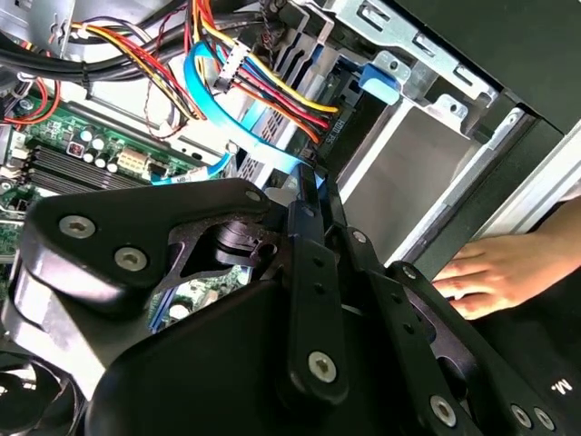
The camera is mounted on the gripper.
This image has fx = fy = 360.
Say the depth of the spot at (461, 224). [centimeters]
approx. 17.6 centimeters
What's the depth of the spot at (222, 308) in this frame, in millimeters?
approx. 77 millimeters
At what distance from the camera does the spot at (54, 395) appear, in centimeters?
approx. 31.2 centimeters
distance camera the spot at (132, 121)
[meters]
approx. 0.285 meters
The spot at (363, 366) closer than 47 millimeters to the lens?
no
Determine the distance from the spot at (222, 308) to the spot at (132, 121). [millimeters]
approx. 254 millimeters
